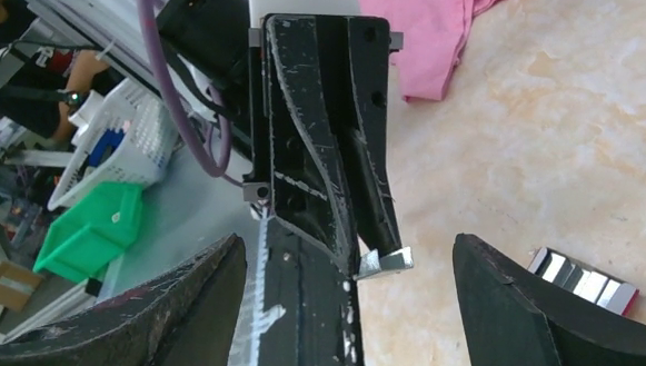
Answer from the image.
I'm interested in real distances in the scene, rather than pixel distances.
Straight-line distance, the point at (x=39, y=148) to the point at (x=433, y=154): 3.190 metres.
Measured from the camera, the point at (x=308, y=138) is 0.209 metres away.
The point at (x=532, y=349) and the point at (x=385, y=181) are 0.128 metres apart.
